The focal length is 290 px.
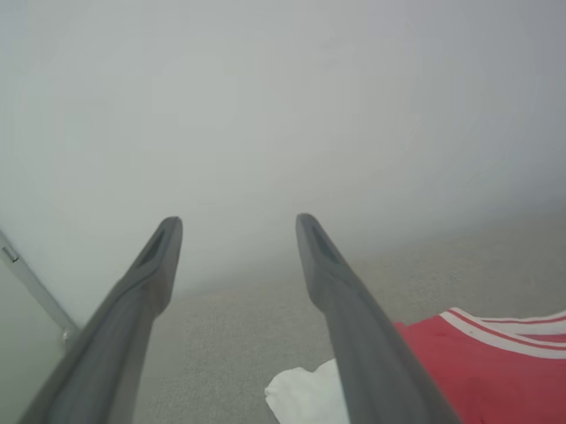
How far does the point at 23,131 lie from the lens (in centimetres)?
43.1

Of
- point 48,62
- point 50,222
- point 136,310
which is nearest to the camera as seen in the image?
point 136,310

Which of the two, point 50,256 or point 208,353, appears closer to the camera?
point 208,353

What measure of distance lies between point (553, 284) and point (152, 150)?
55.4 centimetres

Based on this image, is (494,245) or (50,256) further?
(50,256)

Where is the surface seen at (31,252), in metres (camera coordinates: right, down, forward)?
(-0.514, 0.085, 0.533)

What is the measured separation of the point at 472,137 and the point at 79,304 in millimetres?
839

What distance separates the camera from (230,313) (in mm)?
391

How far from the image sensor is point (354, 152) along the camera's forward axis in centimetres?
49.7

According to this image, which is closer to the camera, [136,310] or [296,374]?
[136,310]

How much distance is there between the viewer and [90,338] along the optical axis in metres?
0.057

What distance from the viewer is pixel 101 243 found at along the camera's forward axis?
0.537m

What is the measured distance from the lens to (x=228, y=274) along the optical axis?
586 millimetres

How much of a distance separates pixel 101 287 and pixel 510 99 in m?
0.830

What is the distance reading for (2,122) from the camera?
0.420 metres

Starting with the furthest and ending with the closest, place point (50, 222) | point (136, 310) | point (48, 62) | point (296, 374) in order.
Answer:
1. point (50, 222)
2. point (48, 62)
3. point (296, 374)
4. point (136, 310)

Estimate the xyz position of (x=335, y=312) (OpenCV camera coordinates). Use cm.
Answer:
(1.3, 2.6, 7.6)

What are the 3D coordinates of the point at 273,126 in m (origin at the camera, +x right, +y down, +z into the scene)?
(-0.017, -0.140, 0.469)

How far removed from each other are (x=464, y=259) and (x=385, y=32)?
13.20 inches

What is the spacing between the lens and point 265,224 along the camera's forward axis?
0.544m

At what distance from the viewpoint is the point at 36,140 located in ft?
1.442

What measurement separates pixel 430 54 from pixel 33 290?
841mm

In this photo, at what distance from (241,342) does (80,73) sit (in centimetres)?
45.8
